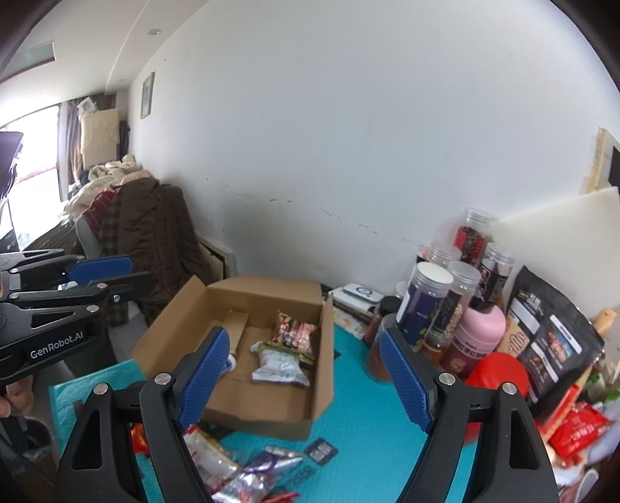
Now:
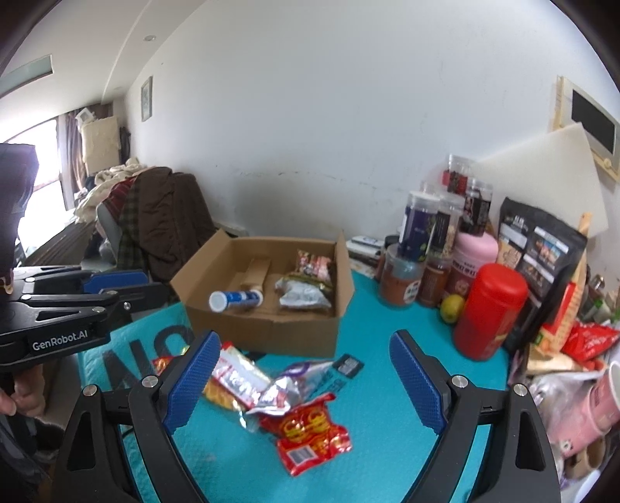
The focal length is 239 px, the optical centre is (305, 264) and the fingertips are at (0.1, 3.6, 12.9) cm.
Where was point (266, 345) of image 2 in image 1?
[234, 425]
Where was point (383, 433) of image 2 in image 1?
out of view
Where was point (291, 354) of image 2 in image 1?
[262, 434]
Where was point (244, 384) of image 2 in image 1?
[209, 470]
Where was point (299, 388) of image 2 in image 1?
[265, 484]
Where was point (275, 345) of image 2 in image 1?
[244, 428]
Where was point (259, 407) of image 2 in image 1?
[224, 494]
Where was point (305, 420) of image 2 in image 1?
out of view
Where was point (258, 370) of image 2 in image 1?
[224, 453]
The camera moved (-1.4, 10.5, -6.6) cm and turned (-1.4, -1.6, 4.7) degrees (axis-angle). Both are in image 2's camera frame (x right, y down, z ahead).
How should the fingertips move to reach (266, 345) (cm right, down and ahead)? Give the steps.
Match in image 1: (234, 425)
Lens distortion: too large to triangulate
Estimated depth: about 34.0 cm
Right of the camera: about -5.9 cm
Down from the camera: about 12.1 cm
Offset = (right, down, depth) - fingertips = (-5.9, 12.1, 34.0) - (0.1, 3.6, 12.9) = (-6.0, 8.5, 21.1) cm
Between the fingers? no
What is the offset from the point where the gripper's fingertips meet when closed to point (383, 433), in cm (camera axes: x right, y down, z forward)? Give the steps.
Match in image 1: out of view, so can't triangulate
Estimated depth: about 23.5 cm
Right of the camera: about 9.8 cm
Down from the camera: about 21.5 cm
Offset = (right, down, depth) - fingertips = (9.8, 21.5, 23.5) - (0.1, 3.6, 12.9) = (9.7, 17.9, 10.6) cm
Between the fingers? no
